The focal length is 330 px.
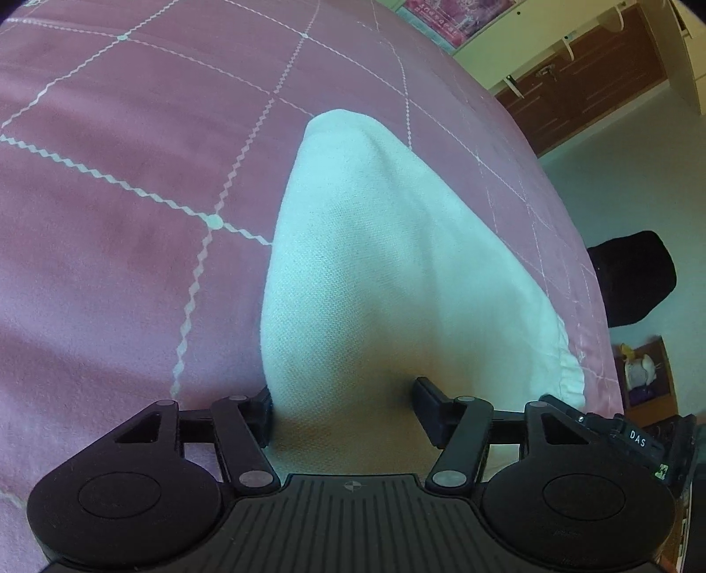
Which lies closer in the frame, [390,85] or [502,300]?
[502,300]

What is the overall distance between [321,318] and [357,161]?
108mm

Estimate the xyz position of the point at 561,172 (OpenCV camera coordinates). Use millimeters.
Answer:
(1863, -1219, 2363)

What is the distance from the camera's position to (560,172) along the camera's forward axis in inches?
93.23

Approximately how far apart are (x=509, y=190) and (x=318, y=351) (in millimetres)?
510

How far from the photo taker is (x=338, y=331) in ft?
0.460

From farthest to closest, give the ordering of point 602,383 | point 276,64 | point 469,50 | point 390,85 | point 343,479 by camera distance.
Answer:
point 469,50 → point 602,383 → point 390,85 → point 276,64 → point 343,479

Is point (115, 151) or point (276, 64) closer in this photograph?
point (115, 151)

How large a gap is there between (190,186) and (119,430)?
13.0cm

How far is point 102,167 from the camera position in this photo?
121 millimetres

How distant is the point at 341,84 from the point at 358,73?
2.15 inches

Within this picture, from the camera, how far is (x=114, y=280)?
0.113 metres

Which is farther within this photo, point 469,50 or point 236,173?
point 469,50

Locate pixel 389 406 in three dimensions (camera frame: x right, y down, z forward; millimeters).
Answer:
(17, 45, 148)

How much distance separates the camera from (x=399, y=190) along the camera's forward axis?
7.91 inches

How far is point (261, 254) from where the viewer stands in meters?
0.165

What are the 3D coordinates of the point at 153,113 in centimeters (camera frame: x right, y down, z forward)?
(-12.3, -12.0, 15.1)

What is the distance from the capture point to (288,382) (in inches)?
4.96

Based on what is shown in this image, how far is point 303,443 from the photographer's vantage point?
0.123 metres

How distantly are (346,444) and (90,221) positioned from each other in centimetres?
15.2

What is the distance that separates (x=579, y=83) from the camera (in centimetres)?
169.0

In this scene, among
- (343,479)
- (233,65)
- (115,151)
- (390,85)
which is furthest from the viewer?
(390,85)

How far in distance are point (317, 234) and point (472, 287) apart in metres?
0.118
